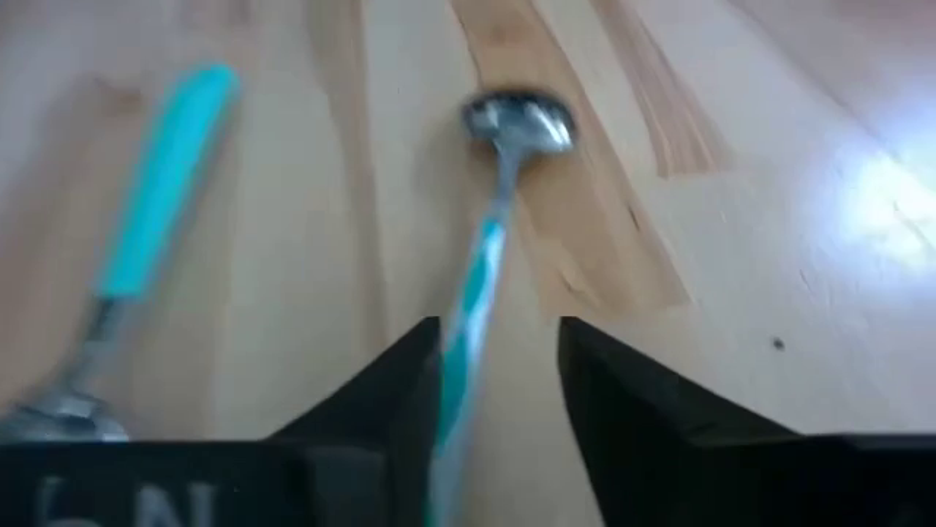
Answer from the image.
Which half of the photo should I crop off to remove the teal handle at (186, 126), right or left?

left

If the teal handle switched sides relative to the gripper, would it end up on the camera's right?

yes

